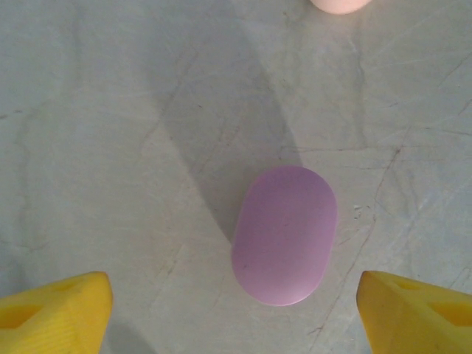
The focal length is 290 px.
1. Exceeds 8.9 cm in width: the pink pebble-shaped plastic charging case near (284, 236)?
no
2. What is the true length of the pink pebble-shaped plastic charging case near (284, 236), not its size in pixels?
About 5.8 cm.
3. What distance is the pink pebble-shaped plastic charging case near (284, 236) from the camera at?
11.8 cm, roughly.
